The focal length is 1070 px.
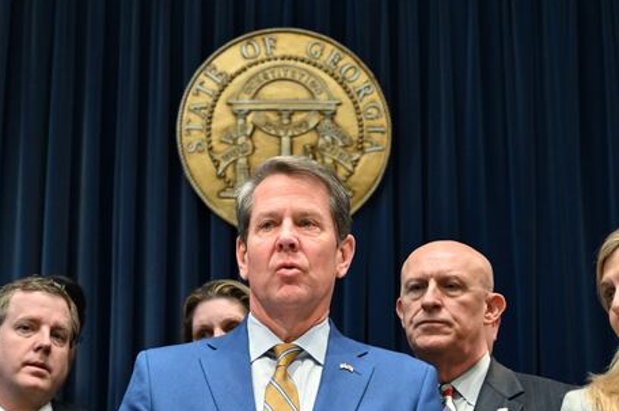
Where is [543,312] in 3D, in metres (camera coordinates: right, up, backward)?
(0.94, -0.43, -4.30)

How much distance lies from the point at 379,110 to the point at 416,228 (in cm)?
51

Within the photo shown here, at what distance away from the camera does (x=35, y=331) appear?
3.39 m

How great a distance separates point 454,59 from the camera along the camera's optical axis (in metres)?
4.55

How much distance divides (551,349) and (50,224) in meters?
2.09

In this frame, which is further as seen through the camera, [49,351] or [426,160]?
[426,160]

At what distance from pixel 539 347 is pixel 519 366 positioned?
13cm

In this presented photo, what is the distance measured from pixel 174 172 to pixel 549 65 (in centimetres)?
163

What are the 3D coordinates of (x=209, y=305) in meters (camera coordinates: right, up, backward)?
(-0.35, -0.35, -3.73)

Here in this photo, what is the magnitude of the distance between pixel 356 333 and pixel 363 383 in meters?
2.11

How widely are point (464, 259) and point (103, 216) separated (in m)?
1.82

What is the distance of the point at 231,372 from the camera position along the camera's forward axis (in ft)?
7.23

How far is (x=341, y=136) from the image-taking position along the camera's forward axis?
4429 mm

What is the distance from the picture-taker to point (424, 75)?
14.9 ft

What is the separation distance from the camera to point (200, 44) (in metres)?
4.52

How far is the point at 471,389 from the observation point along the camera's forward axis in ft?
10.0

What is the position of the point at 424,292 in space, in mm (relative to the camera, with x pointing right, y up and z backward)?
(342, -259, -3185)

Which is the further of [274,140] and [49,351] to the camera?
[274,140]

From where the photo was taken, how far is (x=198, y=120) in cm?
443

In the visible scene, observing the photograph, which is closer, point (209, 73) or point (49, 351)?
point (49, 351)

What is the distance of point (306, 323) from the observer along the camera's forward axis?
229cm
